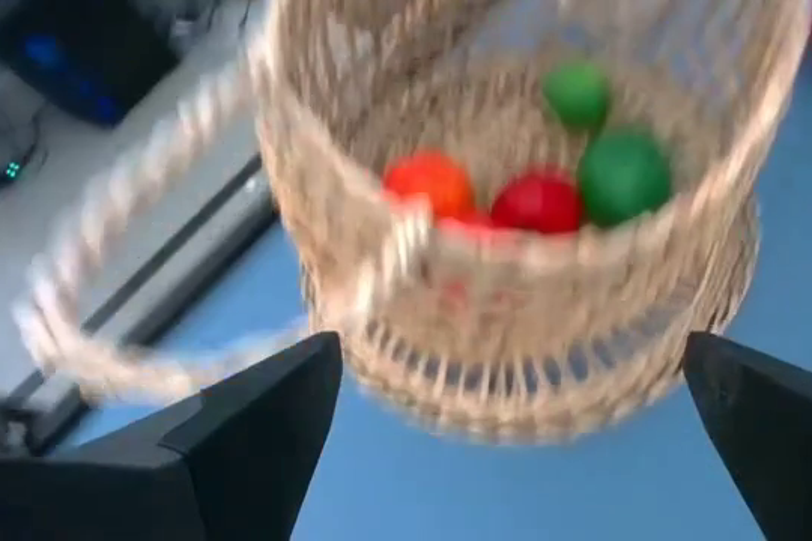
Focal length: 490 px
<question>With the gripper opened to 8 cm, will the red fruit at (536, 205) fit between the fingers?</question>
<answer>yes</answer>
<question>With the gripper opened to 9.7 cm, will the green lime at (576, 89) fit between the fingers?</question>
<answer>yes</answer>
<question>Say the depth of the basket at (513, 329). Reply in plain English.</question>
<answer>It's roughly 24.4 cm from the lens.</answer>
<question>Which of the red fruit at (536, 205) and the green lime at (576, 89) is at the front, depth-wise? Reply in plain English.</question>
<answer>The closer one is the red fruit.</answer>
